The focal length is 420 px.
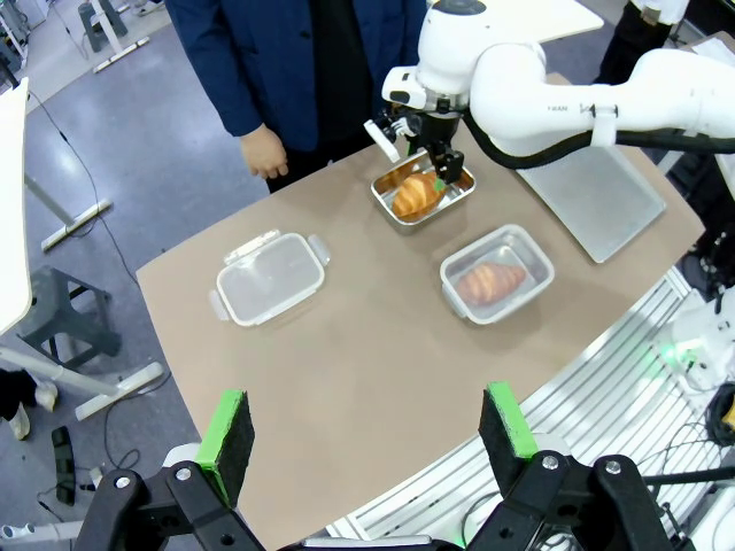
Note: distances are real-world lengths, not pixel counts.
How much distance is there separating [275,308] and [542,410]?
574mm

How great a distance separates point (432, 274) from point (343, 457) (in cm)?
35.7

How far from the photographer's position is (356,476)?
0.619 m

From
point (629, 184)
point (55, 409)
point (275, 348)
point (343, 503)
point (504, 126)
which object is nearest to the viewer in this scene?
point (504, 126)

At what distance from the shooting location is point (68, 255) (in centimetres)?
180.1

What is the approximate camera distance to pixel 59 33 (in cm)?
288.7

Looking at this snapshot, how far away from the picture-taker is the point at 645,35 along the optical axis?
57.10 inches

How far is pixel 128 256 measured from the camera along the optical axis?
5.870ft

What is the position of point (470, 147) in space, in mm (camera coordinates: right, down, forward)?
(230, -300, 879)

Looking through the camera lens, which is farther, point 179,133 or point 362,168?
point 179,133

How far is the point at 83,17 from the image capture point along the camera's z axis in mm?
2426

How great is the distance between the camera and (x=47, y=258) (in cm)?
179.7

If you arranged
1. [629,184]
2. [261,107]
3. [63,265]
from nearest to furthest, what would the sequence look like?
[261,107] < [629,184] < [63,265]

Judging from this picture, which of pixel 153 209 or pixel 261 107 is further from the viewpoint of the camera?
pixel 153 209

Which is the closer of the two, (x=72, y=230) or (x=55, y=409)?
(x=55, y=409)

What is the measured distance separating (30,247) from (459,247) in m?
2.359

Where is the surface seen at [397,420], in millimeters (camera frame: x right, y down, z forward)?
(50, 227, 655)

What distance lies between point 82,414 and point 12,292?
974 millimetres

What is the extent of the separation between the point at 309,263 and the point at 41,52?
4371 millimetres

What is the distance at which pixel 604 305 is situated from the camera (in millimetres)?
725

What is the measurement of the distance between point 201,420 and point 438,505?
0.468m

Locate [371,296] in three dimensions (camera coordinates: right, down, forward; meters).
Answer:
(0.008, 0.027, 0.740)

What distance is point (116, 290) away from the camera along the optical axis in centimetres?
172.1
